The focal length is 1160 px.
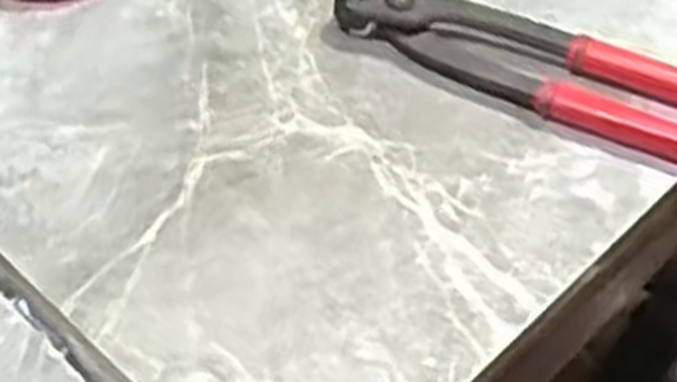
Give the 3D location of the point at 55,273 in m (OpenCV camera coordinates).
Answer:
(-0.091, 0.026, 0.382)

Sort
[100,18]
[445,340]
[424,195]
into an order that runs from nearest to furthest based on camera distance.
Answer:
1. [445,340]
2. [424,195]
3. [100,18]

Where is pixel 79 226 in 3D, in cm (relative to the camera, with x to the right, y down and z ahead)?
(-8.6, 1.2, 39.4)

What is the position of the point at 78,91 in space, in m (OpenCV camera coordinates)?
(-0.097, -0.037, 0.435)

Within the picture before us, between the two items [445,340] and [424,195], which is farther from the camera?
[424,195]

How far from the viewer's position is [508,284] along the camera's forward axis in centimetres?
37.3

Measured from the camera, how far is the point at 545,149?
16.10 inches

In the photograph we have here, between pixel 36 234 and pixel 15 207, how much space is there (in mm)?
15

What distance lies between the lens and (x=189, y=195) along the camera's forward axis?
0.402 m

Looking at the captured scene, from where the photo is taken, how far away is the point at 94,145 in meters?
0.417

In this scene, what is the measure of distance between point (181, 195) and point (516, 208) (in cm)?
11.5

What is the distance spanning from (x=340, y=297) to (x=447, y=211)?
0.162ft

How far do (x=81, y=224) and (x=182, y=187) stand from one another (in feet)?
0.118

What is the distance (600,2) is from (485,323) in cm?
16.1

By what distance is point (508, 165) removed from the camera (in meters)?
0.407

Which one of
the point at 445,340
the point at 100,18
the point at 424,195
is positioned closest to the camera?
the point at 445,340

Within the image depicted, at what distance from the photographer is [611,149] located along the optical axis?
406mm

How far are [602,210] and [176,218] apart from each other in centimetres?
14.4

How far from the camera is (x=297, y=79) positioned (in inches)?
17.24

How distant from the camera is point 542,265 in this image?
376mm

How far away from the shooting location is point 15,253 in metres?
0.387

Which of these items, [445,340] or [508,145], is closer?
[445,340]
